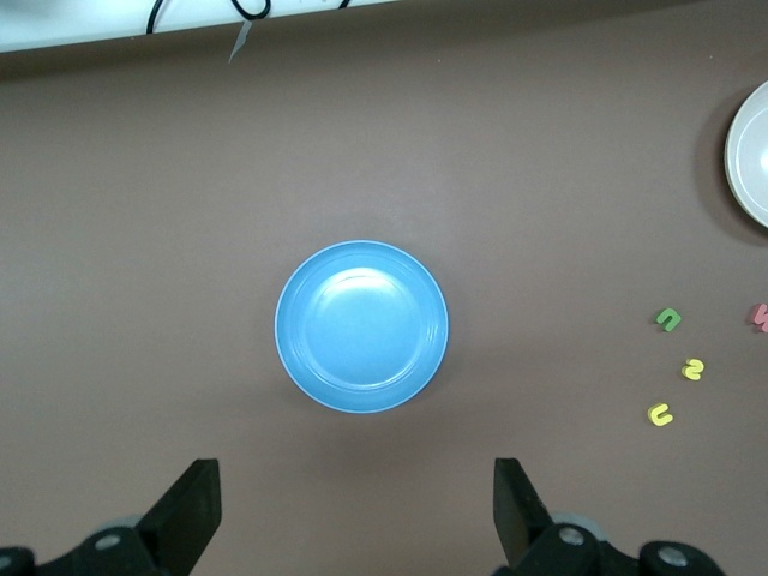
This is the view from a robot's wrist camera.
What is the remaining forward travel for the fingers to reach the blue plate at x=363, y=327? Roughly is fine. Answer: 0.38 m
